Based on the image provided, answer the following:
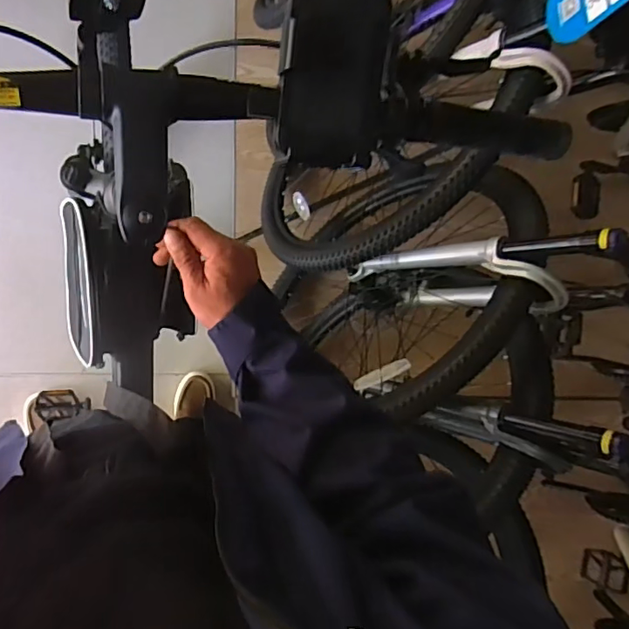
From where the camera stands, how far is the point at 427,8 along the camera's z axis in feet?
3.80

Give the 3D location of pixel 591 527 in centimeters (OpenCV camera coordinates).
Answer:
(65.4, 52.6, 144.8)

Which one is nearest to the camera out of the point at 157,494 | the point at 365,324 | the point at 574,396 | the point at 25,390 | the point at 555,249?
the point at 157,494

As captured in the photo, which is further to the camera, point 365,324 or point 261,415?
point 365,324

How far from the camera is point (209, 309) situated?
0.51 meters

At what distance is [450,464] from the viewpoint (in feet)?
3.41

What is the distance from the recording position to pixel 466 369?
0.90 metres

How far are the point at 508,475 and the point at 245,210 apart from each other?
86.0cm

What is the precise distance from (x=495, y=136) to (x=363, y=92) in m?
0.15

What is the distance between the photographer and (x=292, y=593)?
1.052 ft

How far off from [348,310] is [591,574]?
90.6cm

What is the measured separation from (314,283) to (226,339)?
940 millimetres

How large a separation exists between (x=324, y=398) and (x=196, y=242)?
0.19 meters

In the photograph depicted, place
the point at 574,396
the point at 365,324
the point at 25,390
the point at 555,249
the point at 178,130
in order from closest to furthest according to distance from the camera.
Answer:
the point at 555,249 < the point at 365,324 < the point at 25,390 < the point at 178,130 < the point at 574,396

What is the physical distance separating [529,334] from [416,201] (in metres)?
0.29

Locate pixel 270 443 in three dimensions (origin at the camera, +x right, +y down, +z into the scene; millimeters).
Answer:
(-44, 117, 482)

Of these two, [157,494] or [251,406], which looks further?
[251,406]

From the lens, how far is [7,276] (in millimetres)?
1277

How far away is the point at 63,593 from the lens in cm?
27.7

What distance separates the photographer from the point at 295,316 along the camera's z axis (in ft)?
4.88

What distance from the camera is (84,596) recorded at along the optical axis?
280mm

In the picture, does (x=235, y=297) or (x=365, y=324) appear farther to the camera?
(x=365, y=324)

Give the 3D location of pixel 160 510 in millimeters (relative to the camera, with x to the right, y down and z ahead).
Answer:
(-114, 143, 372)
